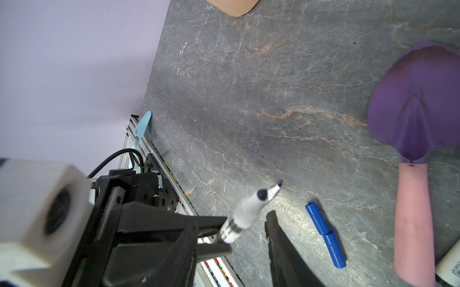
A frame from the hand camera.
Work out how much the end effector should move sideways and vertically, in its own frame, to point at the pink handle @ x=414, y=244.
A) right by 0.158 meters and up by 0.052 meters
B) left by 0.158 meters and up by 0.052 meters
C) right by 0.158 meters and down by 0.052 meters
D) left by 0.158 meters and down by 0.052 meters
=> C
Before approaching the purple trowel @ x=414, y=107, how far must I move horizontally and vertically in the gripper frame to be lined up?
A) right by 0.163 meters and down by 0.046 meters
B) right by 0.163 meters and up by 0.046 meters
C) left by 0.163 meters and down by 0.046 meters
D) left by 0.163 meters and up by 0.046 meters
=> B
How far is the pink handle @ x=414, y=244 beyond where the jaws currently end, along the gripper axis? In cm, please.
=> 2.2 centimeters
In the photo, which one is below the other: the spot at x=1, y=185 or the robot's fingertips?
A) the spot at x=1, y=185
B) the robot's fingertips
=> B
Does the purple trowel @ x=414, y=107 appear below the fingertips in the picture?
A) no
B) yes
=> A
